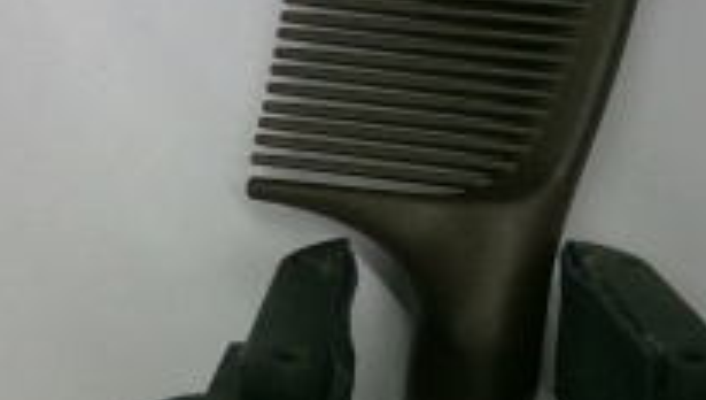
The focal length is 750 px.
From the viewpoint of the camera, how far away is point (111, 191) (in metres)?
0.12

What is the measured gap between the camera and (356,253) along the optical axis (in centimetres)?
9.8

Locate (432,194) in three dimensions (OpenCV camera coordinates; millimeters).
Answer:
(10, -1, 91)

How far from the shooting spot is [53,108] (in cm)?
12.1

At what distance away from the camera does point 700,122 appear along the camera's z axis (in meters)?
0.11

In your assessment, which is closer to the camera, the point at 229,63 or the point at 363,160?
the point at 363,160

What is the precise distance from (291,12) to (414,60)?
0.02 metres

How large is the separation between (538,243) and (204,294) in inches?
2.15

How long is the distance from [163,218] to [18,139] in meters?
0.03

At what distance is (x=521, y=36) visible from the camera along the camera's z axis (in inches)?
3.62

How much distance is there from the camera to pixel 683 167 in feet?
0.37

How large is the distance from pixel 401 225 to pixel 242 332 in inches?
1.52

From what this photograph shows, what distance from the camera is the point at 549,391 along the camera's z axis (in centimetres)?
9.6

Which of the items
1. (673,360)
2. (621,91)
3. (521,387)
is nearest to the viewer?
(673,360)

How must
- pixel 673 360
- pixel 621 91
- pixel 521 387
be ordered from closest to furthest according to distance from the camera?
pixel 673 360 < pixel 521 387 < pixel 621 91

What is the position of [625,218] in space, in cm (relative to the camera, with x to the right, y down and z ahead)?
(4.2, 0.3, 11.3)

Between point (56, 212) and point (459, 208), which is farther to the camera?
point (56, 212)

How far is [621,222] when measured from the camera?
11.3 cm

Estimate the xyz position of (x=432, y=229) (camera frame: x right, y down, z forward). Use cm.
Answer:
(1.0, 0.4, 9.1)

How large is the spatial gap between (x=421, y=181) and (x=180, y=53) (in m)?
0.05

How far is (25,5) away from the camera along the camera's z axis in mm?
121

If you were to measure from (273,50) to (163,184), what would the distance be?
0.088 feet

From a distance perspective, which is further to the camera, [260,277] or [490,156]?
[260,277]
